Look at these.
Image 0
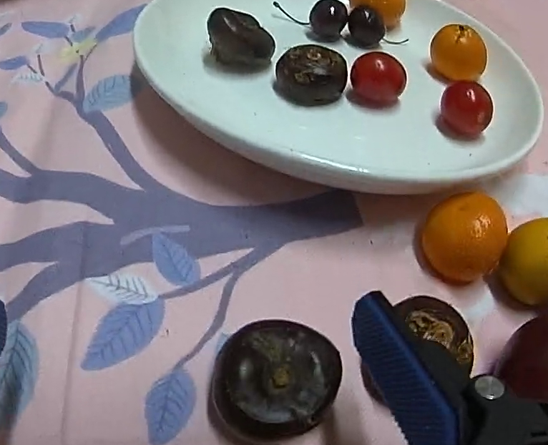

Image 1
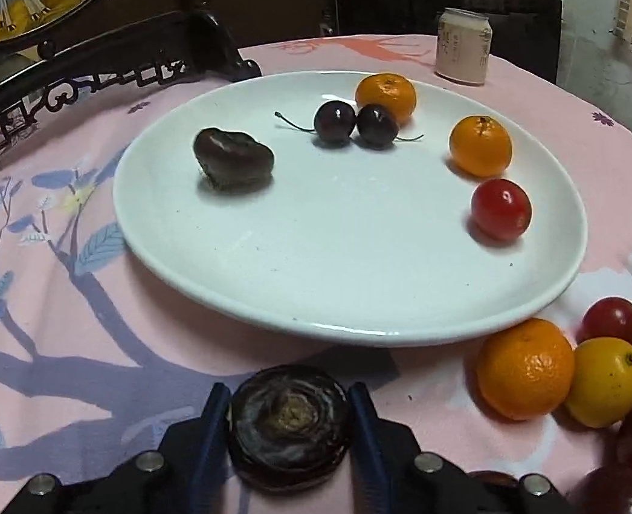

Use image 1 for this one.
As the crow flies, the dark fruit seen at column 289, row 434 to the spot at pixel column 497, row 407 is 72 mm.
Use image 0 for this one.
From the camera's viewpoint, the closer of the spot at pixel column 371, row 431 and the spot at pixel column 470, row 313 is the spot at pixel column 371, row 431.
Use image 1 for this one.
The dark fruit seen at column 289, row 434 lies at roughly 96 mm from the camera.
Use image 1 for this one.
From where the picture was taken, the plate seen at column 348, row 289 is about 152 mm away.
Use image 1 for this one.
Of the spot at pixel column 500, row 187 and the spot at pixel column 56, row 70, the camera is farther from the spot at pixel column 56, row 70.
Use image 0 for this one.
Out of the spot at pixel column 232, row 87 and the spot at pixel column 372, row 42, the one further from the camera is the spot at pixel column 372, row 42.
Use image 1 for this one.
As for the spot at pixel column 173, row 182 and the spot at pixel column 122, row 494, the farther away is the spot at pixel column 173, row 182.
